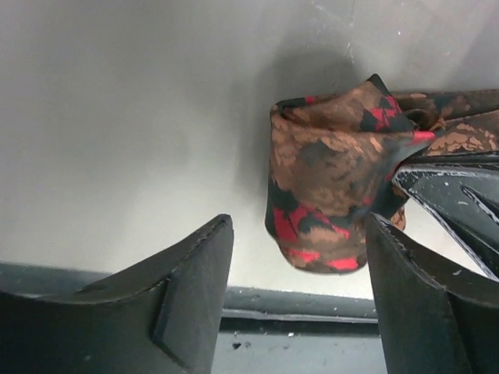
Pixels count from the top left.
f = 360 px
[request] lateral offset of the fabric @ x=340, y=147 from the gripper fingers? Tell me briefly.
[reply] Just about 18mm to the right.
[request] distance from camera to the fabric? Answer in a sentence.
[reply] That's 149mm.
